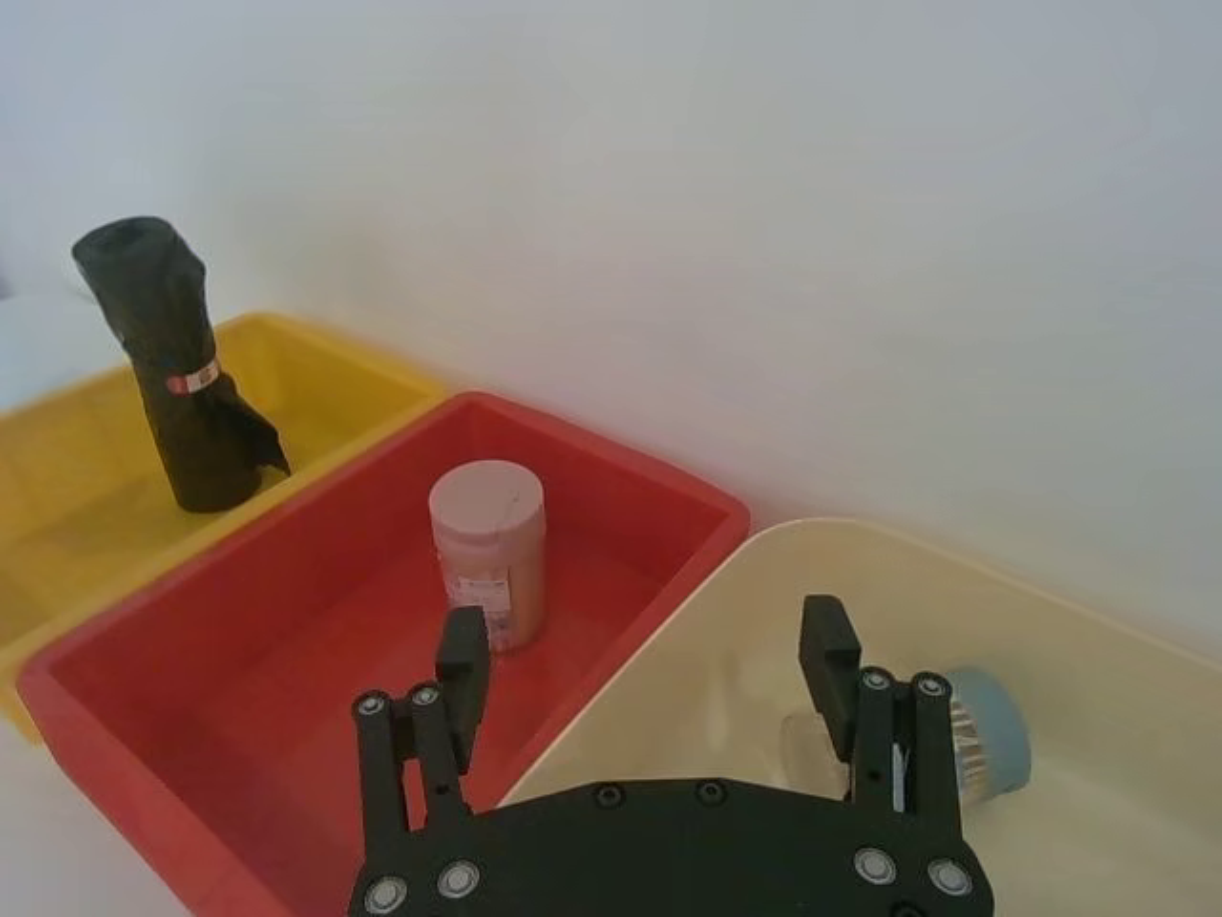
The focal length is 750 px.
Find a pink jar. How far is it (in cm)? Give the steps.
Location: (485, 505)
Opposite edges: (440, 555), (543, 555)
Apparent span = 543 - 440 = 103 px
True span ≈ 4.4 cm
Depth = focal length · true span / apparent span = 750 · 4.4 / 103 = 32.0 cm
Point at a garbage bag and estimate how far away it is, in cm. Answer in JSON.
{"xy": [142, 272], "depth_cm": 33.5}
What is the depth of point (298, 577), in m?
0.343
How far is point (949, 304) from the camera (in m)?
0.275
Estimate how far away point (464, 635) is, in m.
0.164
